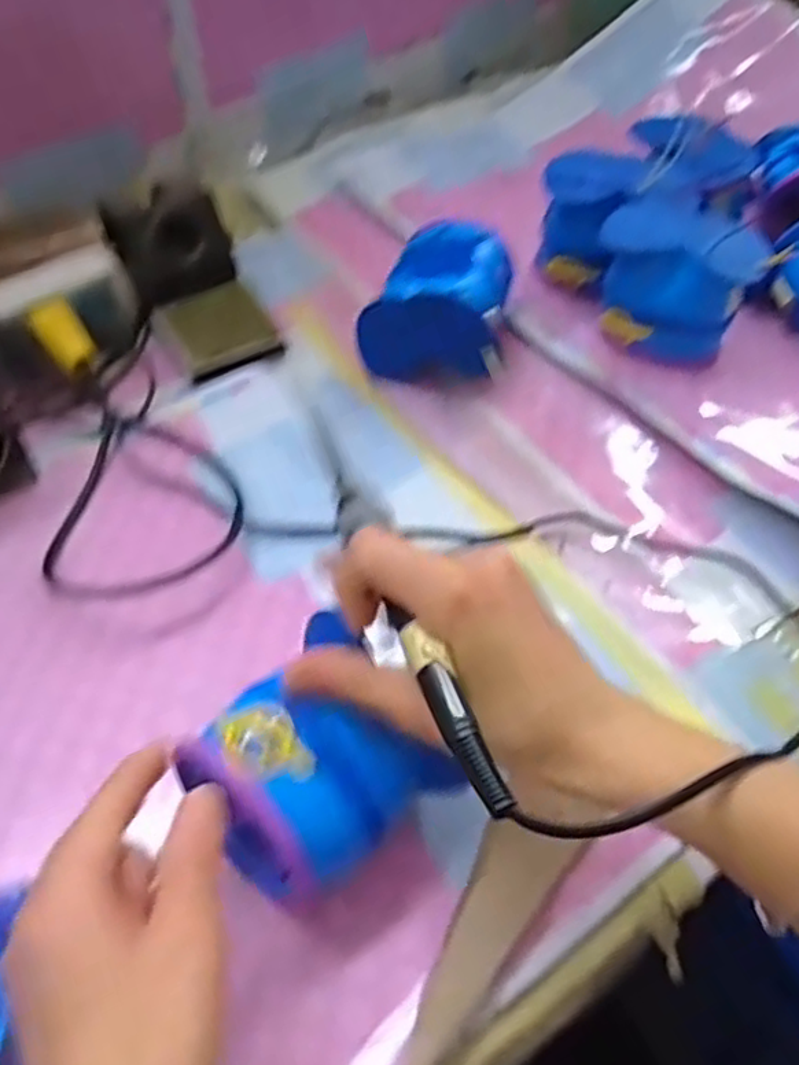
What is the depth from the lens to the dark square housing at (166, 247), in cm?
57.4
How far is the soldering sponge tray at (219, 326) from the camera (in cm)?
57.5
